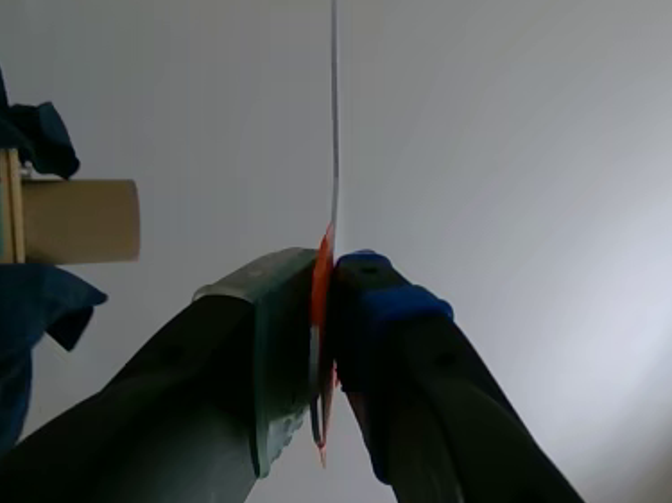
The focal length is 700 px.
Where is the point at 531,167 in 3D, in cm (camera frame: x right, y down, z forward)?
(35.3, -15.2, 124.5)

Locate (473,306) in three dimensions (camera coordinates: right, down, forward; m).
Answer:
(0.293, 0.118, 1.470)

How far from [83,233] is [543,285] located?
105.2cm

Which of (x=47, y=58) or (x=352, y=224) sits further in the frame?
(x=352, y=224)

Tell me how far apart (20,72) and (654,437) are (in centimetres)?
184.0

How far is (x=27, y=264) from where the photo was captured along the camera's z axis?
603mm

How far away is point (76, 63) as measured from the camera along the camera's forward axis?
1008 mm

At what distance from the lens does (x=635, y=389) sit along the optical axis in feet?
5.81

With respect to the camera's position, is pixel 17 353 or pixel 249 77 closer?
pixel 17 353

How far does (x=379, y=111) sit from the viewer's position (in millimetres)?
1130

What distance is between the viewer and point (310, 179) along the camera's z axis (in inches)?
47.18

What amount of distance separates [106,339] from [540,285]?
0.88 m

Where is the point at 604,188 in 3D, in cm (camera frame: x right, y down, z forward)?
(51.3, -12.0, 130.2)

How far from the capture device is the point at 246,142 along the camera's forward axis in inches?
44.58

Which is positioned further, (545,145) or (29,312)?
(545,145)

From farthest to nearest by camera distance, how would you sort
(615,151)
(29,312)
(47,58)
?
(615,151)
(47,58)
(29,312)

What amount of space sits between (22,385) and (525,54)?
853 millimetres

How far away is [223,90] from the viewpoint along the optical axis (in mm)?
1069

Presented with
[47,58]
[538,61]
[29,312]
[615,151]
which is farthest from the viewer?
[615,151]

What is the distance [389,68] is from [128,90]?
1.276 feet

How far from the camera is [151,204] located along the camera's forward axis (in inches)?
46.71

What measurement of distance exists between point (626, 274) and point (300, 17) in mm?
904

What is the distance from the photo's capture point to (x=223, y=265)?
1300 mm
